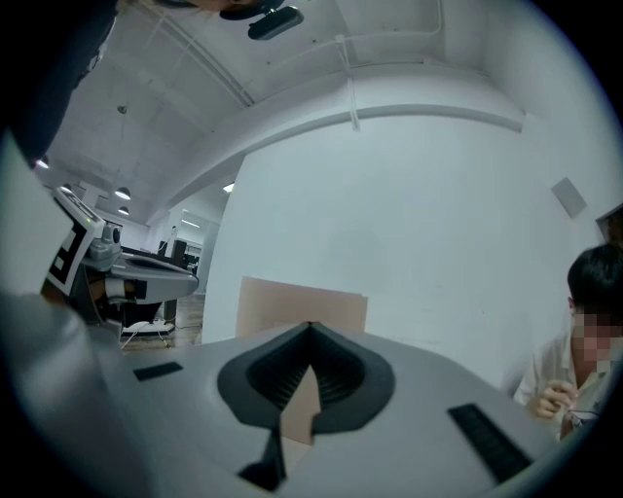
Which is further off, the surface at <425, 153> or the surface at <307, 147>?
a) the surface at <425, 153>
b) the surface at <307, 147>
b) the surface at <307, 147>
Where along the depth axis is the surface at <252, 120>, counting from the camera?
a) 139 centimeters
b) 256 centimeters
a) 139 centimeters
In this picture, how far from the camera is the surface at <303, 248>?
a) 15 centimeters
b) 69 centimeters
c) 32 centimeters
b) 69 centimeters
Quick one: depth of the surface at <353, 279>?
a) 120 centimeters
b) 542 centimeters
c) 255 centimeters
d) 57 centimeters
d) 57 centimeters
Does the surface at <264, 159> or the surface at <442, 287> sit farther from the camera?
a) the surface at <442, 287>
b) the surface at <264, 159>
b) the surface at <264, 159>
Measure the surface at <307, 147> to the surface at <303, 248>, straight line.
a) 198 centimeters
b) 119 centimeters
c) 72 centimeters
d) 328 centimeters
c) 72 centimeters
